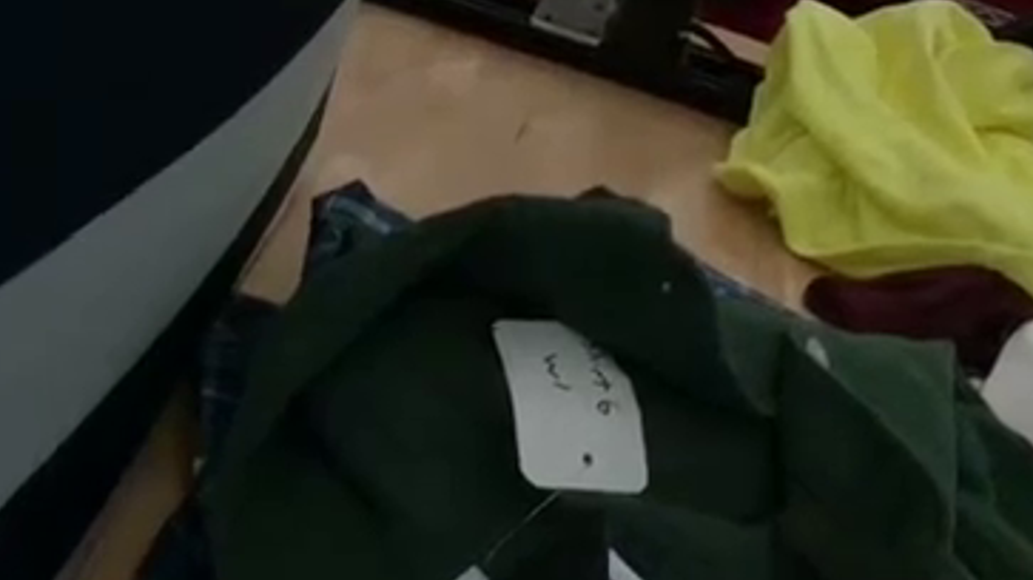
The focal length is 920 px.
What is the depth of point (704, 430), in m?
0.23
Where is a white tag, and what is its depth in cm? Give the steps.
Location: (567, 405)
Endpoints: (556, 321), (591, 491)
Apparent size = sqrt((591 - 556)^2 + (491 - 321)^2) = 174 px
Real size: about 4.3 cm
Distance = focal length * real size / apparent size = 920 * 4.3 / 174 = 22.7 cm
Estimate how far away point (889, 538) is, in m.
0.22
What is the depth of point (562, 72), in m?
0.65
